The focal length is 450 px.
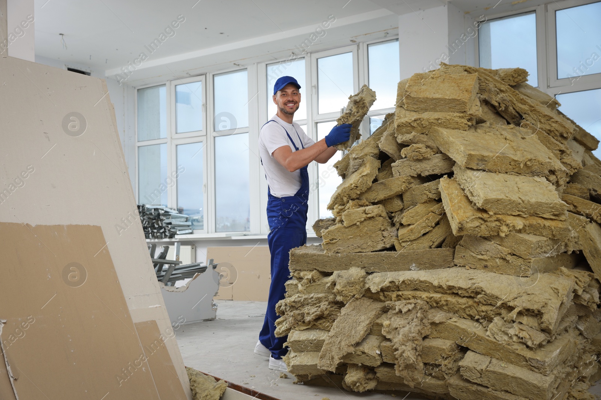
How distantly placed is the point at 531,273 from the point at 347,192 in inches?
39.9

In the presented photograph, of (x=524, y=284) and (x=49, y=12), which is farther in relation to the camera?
(x=49, y=12)

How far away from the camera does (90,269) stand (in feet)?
5.89

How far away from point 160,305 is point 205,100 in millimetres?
5787

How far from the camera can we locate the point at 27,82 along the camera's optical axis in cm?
189

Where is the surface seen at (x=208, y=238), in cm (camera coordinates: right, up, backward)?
(-141, -58, -686)

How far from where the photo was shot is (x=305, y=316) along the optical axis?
2.51 m

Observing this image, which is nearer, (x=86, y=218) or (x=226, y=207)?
(x=86, y=218)

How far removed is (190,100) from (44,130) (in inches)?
230

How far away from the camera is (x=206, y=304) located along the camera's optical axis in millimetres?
4606

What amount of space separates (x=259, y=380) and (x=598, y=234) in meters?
2.13

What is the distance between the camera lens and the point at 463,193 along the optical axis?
7.28 ft

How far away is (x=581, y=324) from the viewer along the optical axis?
2352mm

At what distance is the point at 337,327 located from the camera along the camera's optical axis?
7.58ft

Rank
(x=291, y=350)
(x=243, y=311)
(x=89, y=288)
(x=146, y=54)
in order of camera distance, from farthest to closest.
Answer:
(x=146, y=54), (x=243, y=311), (x=291, y=350), (x=89, y=288)

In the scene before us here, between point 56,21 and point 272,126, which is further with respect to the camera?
point 56,21

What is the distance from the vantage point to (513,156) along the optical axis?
2320 mm

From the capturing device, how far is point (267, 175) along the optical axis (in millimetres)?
3041

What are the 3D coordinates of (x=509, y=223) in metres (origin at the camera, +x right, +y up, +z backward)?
(0.96, -0.11, -2.08)

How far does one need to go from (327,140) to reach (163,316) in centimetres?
146

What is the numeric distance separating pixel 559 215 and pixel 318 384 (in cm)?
153

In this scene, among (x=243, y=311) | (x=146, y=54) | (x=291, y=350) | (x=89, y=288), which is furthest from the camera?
(x=146, y=54)

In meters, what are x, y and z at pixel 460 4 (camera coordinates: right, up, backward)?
(1.69, 2.08, -4.77)
